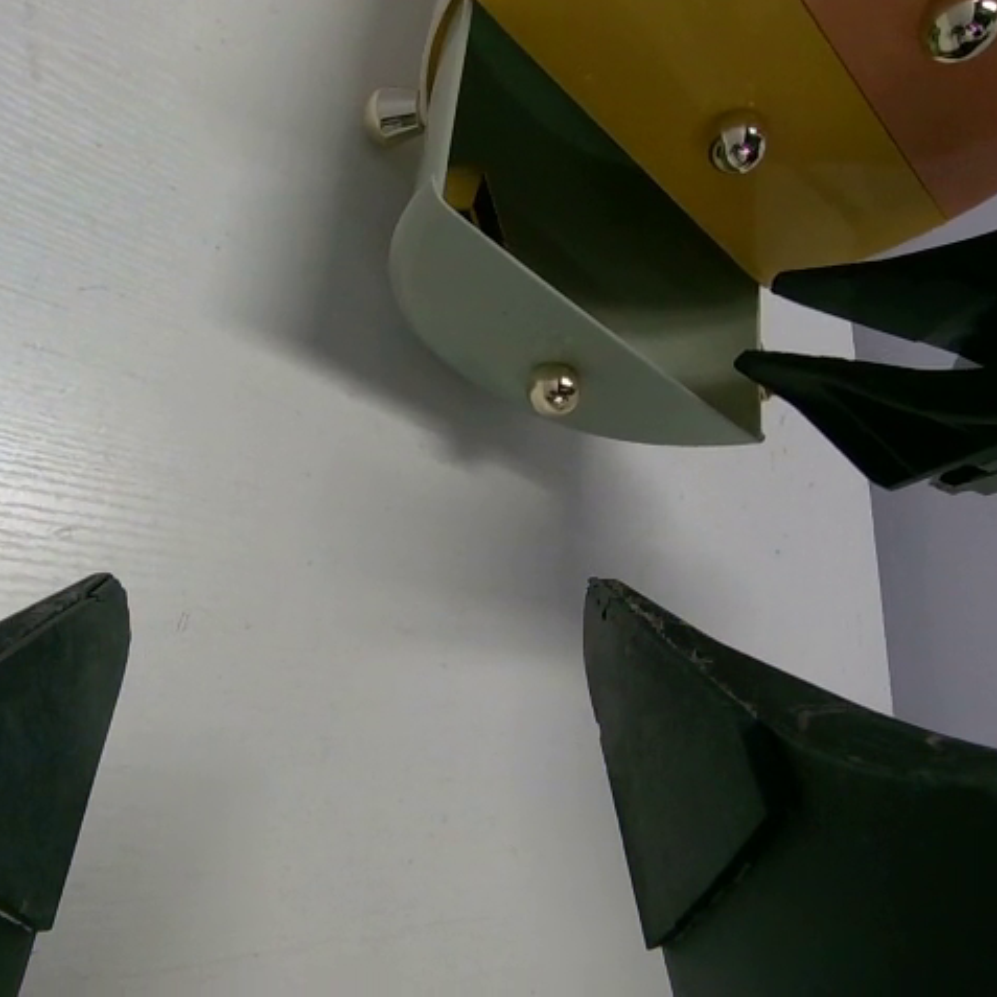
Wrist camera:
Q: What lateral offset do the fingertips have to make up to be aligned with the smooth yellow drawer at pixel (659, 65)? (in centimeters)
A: Roughly 10.3 cm right.
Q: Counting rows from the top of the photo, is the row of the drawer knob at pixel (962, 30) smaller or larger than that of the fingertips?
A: The row number is smaller for the drawer knob at pixel (962, 30).
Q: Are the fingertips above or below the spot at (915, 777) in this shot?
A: The fingertips appear above the spot at (915, 777) in the shot.
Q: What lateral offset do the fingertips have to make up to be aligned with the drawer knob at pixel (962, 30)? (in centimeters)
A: Roughly 18.5 cm right.
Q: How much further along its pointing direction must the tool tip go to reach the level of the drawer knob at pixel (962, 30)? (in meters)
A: Approximately 0.194 m.
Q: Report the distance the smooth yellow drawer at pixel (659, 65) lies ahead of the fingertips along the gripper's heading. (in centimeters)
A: Close to 22.5 cm.
